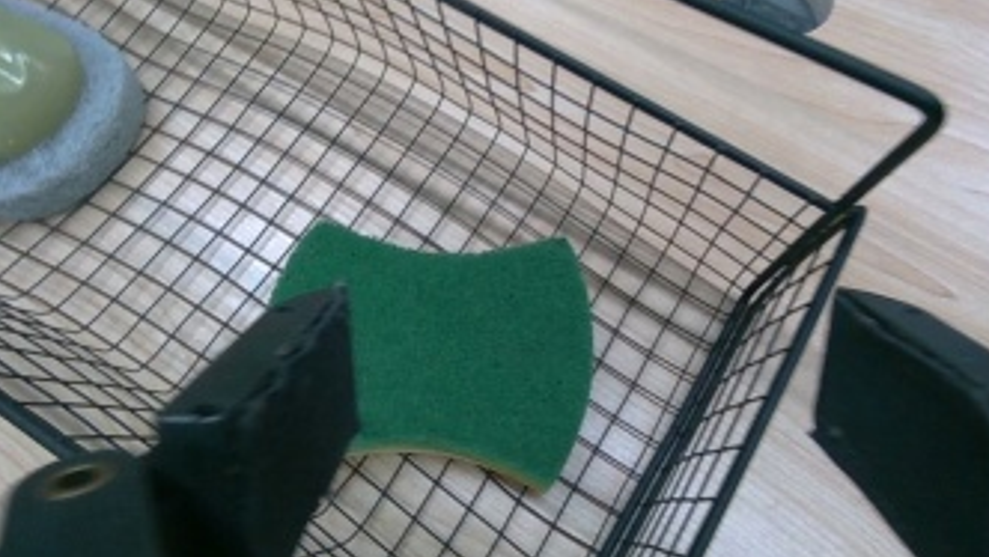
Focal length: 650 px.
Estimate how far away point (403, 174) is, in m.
0.25
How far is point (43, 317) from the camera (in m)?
0.22
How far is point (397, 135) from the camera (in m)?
0.26
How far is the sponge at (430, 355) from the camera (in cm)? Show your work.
Real size ≈ 5.9 cm
Endpoints: (424, 452), (437, 253)
Size in the image = sqrt((437 - 424)^2 + (452 - 253)^2) = 199 px
Depth = focal length * real size / size in the image = 650 * 5.9 / 199 = 19.3 cm
